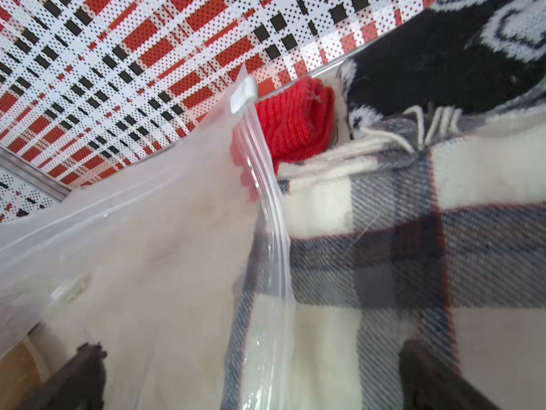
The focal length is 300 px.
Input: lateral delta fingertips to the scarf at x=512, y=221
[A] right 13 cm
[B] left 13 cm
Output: [A]
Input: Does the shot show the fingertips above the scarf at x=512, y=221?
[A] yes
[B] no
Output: [B]
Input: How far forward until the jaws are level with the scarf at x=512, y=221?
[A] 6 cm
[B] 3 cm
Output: [A]
